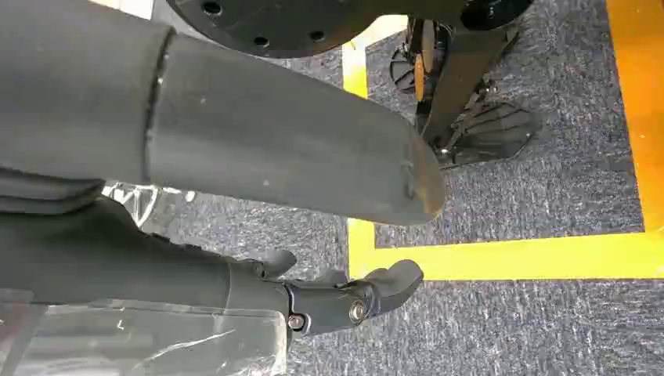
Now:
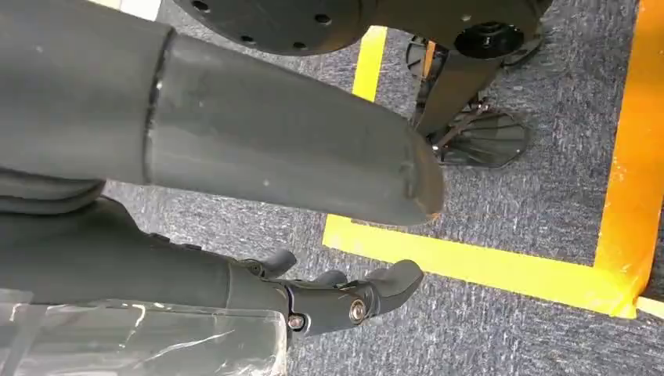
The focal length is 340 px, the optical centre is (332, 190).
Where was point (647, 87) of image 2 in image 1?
[637, 45]
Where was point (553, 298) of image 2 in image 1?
[613, 275]
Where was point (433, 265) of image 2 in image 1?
[474, 271]
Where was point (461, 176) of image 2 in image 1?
[477, 174]
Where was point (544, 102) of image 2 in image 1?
[539, 83]
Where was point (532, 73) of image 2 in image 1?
[518, 60]
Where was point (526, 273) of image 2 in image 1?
[575, 256]
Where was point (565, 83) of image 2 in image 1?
[554, 61]
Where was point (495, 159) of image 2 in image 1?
[506, 149]
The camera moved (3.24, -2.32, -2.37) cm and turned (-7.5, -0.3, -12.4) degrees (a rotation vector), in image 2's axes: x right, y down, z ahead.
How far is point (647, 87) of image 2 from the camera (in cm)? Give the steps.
Same point in image 1: (637, 45)
Lens distortion: small
Without the rotation = (637, 45) rotated by (7.5, 0.3, 12.4) degrees = (687, 64)
Disparity in x = 687 − 647 = 40 px
Pixels from centre = 687 − 332 = 355 px
Depth = (focal length × move right − pixels from centre × move ahead) / disparity = (340 × 3.24 − 355 × (-2.37)) / 40 = (1101.6 − (-841.35)) / 40 = 1942.95 / 40 = 48.6 cm
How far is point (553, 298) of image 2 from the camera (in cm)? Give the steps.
Same point in image 1: (613, 275)
Lens distortion: small
Without the rotation = (613, 275) rotated by (7.5, 0.3, 12.4) degrees = (587, 286)
Disparity in x = 587 − 553 = 34 px
Pixels from centre = 587 − 332 = 255 px
Depth = (focal length × move right − pixels from centre × move ahead) / disparity = (340 × 3.24 − 255 × (-2.37)) / 34 = (1101.6 − (-604.35)) / 34 = 1705.95 / 34 = 50.2 cm
